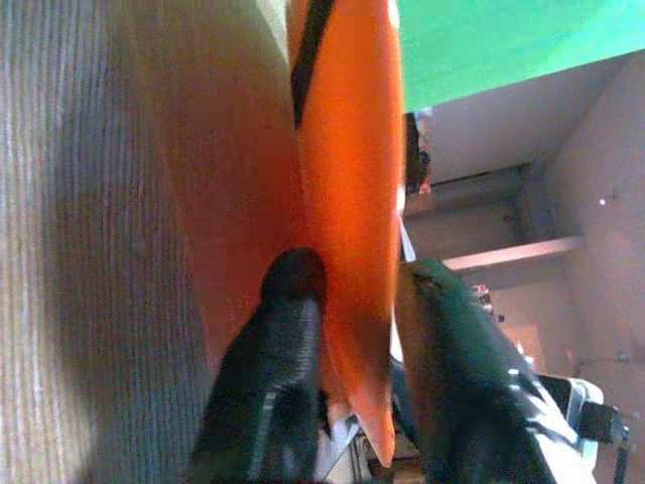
### Please tell me the depth of the spot at <51, 242> as seen from the camera.
8.2 cm.

### Please tell me the depth of the spot at <17, 374> as seen from the camera.
7.2 cm.

### Please tell me the depth of the spot at <508, 40> as seen from the camera.
51.1 cm.

### Please tell me the depth of the spot at <326, 97> as seen from the camera.
8.5 cm.

### Please tell me the depth of the spot at <150, 160> as seen from the camera.
10.6 cm.

### Please tell me the depth of the spot at <70, 168> as seen from the camera.
8.8 cm.

### Camera distance of the spot at <77, 360>?
8.2 cm.

### Please give distance of the spot at <77, 360> from the spot at <508, 40>.
58.1 cm.

